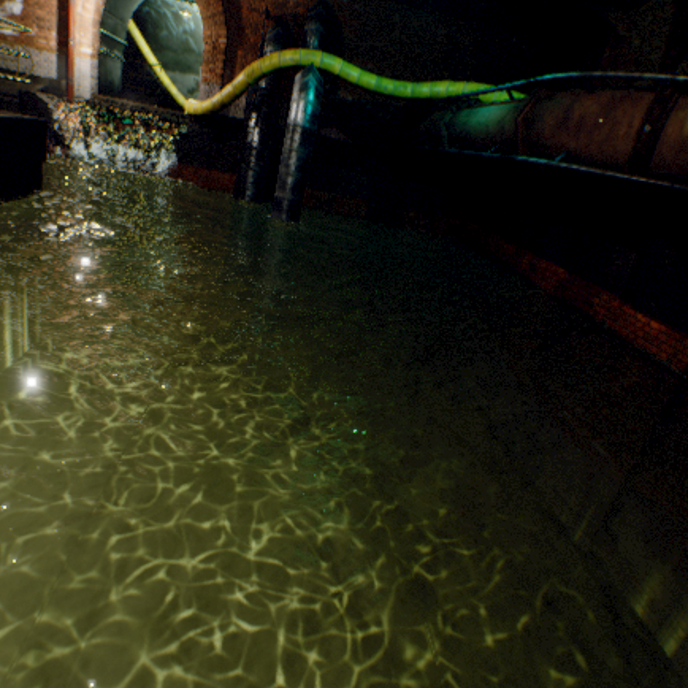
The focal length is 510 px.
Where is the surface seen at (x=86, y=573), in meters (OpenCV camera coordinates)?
(-3.45, 3.07, 6.42)

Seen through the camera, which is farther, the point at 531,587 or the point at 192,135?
the point at 192,135

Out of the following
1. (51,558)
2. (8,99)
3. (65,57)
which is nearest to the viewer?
(51,558)

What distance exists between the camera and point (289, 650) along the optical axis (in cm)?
640

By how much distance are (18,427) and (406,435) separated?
7739mm

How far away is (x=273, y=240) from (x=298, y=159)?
186cm

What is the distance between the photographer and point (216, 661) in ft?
19.7

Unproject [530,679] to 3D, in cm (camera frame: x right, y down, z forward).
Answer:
(228, 418, 647)

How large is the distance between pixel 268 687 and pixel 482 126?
9.52 meters

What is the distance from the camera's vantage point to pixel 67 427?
8671 millimetres

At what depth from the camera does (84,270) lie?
1450cm

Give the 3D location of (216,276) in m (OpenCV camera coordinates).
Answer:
(-3.84, -1.98, 14.80)

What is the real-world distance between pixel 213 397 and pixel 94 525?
4814mm

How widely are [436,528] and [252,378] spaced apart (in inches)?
240

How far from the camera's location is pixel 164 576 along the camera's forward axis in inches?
272

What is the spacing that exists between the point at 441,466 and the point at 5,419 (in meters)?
8.09

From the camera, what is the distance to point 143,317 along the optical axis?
13.8 meters

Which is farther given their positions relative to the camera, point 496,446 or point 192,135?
point 192,135

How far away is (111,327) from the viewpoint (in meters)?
13.2

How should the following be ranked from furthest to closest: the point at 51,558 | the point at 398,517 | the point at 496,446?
1. the point at 496,446
2. the point at 398,517
3. the point at 51,558

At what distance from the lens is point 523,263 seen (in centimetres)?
1138

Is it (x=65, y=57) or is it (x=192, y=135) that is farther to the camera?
(x=65, y=57)

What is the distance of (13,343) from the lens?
28.9ft
